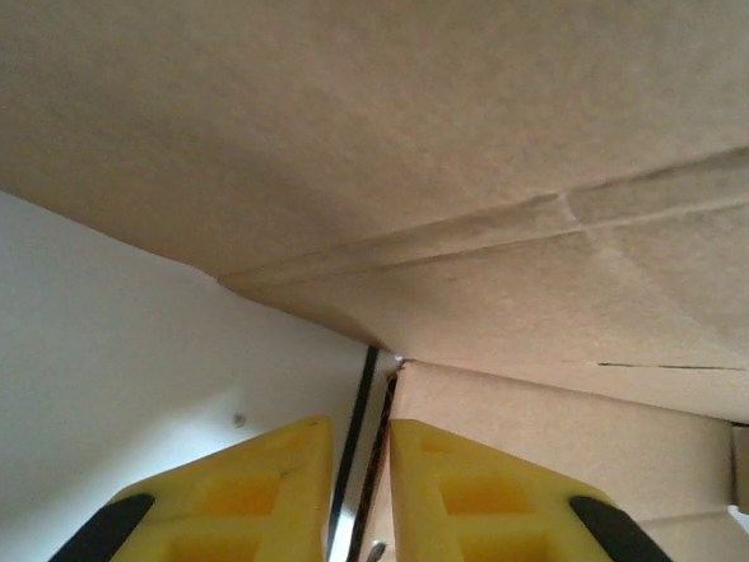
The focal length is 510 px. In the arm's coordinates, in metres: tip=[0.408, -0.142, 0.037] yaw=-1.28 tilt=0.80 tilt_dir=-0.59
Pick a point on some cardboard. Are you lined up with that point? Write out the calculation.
Cardboard: pixel (659, 460)
Going straight down, the gripper lands at: (284, 409)
Error right in the image ≈ 0.200 m
Error up in the image ≈ -0.059 m
Image right, in the arm's axes = (cos(yaw), sin(yaw)) = (cos(-1.28), sin(-1.28)) = (0.287, -0.958)
Image up, in the arm's axes = (-sin(yaw), cos(yaw)) = (0.958, 0.287)
Move = error right * image right + error up * image up = 0.200 * (0.287, -0.958) + (-0.059) * (0.958, 0.287) = (0.001, -0.209) m
Goal = tip + move = (0.408, -0.142) + (0.001, -0.209) = (0.409, -0.351) m
Length of the move = sqrt(0.001^2 + (-0.209)^2) = 0.209 m
Lined up (within 0.02 m)? 0.209 >= 0.02, so no
